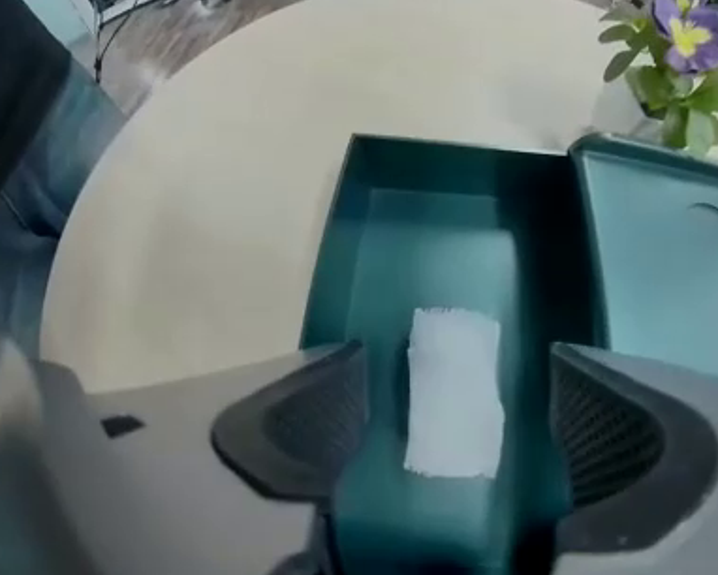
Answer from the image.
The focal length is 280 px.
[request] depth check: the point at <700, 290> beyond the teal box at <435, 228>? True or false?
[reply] False
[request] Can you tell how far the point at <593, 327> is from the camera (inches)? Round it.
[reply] 4 in
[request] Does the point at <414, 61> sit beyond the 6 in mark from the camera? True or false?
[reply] True
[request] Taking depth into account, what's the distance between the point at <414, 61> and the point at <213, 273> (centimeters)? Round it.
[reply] 26 cm
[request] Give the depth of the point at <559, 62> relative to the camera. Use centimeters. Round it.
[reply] 19 cm
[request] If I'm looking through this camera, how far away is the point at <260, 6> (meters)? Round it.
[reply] 1.52 m
